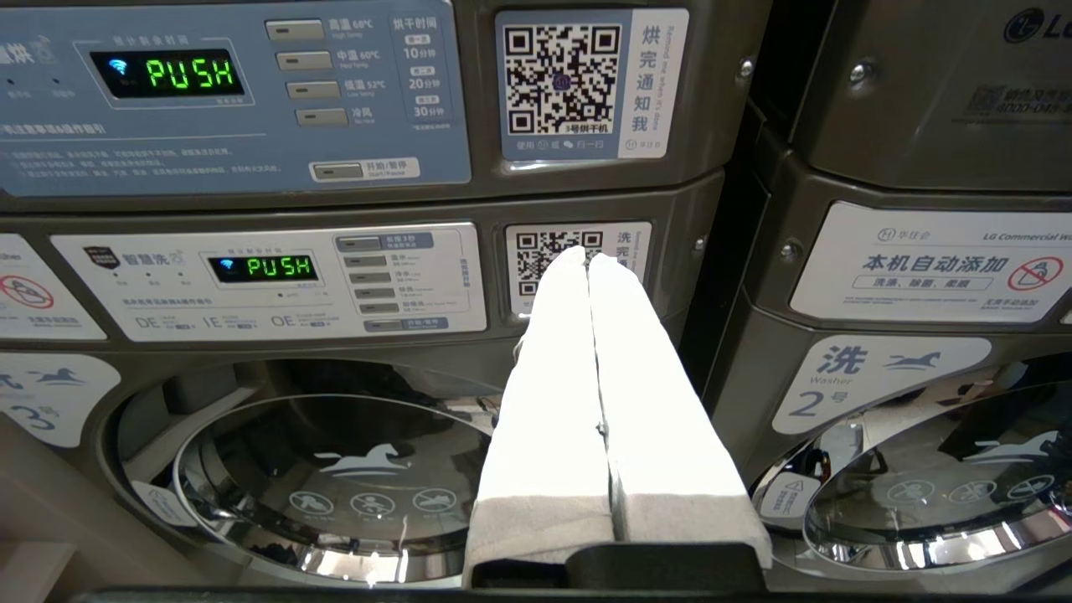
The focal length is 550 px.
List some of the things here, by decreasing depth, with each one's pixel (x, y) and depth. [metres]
gray clothes dryer: [887, 384]; 0.488 m
gray washing machine: [270, 273]; 0.379 m
gray clothes dryer: [956, 95]; 0.303 m
gray clothes dryer: [138, 105]; 0.291 m

